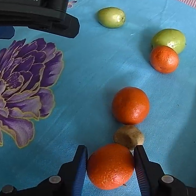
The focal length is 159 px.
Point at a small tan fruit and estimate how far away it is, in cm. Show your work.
Position in the image: (128, 136)
Endpoints: (117, 130), (143, 143)
Size in the image = √((143 - 117)² + (143 - 130)²) = 29 px
Actual size ≈ 2.5 cm
Depth = focal length × actual size / size in the image = 159 × 2.5 / 29 = 13.7 cm
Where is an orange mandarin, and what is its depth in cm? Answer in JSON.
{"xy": [111, 166], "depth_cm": 10.7}
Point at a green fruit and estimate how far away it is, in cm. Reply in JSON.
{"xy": [169, 40], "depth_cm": 17.7}
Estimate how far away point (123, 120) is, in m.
0.140
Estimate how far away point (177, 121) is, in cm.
15.1
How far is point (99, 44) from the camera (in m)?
0.213
